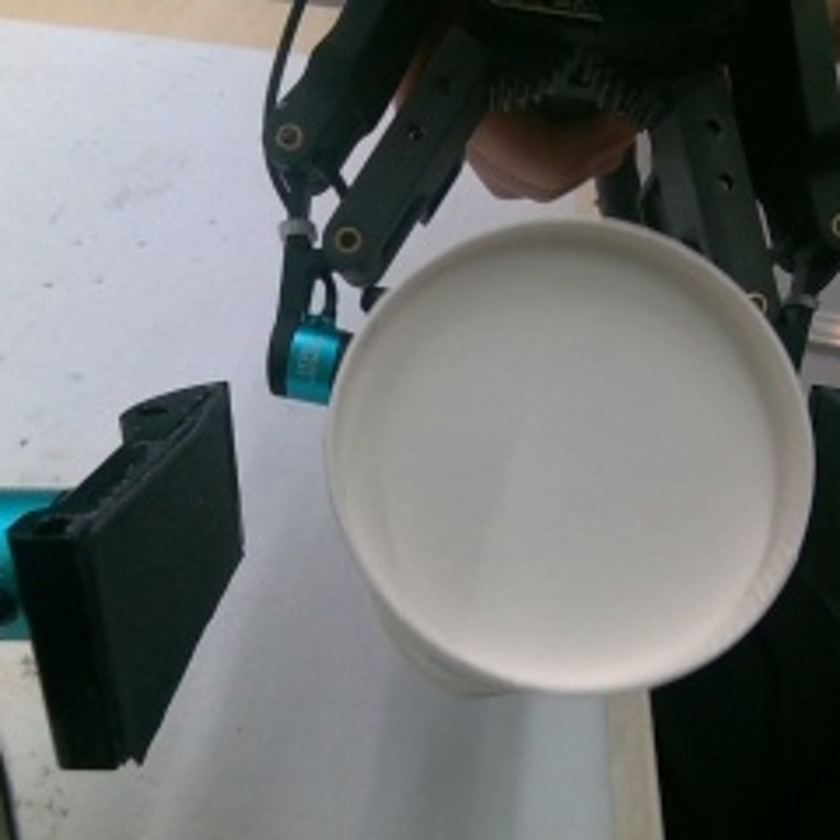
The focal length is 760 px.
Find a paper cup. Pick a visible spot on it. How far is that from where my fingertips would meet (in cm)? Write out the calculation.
Where the fingertips would meet: pixel (513, 469), depth: about 11.4 cm
Paper cup: pixel (568, 446), depth: about 8.1 cm
Forward = object depth - fingertip depth = 8.1 - 11.4 = -3.3 cm
Right of the fingertips: about 0.3 cm
Down from the fingertips: about -0.5 cm
Distance = sqrt(forward^2 + right^2 + down^2) = sqrt((-3.3)^2 + 0.3^2 + (-0.5)^2) = 3.4 cm
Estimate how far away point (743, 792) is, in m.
0.318
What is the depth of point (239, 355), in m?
0.297
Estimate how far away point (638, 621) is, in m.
0.076
